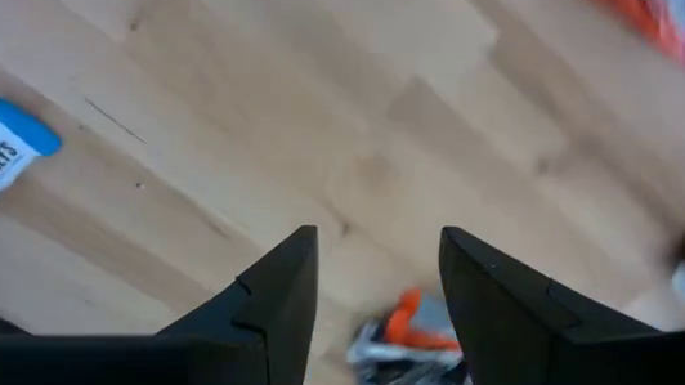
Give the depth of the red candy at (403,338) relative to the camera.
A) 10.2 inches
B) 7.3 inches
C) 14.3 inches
A
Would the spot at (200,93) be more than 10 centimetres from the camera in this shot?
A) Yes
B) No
A
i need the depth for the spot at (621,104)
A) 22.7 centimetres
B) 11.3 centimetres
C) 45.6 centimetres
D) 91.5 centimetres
A
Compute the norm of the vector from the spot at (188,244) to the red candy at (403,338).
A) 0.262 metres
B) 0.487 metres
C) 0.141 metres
C
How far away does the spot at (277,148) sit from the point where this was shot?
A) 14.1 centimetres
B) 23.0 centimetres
B
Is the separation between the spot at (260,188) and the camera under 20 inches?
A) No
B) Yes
B
